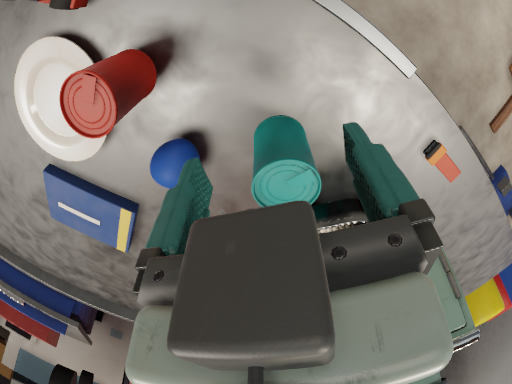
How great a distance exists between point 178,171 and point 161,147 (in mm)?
38

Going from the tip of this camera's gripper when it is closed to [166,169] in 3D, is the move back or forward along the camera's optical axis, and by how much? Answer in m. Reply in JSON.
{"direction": "forward", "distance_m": 0.083}

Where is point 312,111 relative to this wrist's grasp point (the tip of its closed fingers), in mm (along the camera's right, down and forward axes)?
(51, -66, 95)

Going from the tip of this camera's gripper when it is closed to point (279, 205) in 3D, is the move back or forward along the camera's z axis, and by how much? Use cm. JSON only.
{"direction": "back", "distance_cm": 10.0}

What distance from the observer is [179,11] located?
179 mm

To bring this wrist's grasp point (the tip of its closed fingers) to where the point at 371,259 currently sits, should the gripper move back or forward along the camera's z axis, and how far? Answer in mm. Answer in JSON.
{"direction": "back", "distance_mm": 95}

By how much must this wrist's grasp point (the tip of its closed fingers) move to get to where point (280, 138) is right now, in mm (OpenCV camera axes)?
(11, -26, 60)

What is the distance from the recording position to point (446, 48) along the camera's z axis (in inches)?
31.47

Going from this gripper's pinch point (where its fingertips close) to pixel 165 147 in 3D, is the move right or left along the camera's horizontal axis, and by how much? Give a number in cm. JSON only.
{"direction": "left", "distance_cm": 10.9}

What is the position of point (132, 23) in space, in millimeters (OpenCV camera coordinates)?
(-126, -172, 181)

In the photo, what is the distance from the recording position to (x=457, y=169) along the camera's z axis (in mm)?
284

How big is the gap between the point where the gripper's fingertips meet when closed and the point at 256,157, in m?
0.067

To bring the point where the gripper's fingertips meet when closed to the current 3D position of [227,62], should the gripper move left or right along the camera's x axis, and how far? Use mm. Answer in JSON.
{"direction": "left", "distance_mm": 40}

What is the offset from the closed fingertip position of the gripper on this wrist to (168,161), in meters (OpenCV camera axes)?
(-0.102, -0.009, 0.082)

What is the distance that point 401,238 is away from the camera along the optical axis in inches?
2.44

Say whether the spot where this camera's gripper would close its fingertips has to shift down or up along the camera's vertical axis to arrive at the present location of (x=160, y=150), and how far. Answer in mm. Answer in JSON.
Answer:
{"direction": "up", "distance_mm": 23}

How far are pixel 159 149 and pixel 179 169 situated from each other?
3.7 cm

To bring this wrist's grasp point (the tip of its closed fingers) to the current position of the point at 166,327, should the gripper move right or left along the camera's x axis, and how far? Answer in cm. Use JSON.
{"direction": "left", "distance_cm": 3.8}

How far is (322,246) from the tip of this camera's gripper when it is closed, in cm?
9.6

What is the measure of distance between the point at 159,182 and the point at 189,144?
0.176 feet
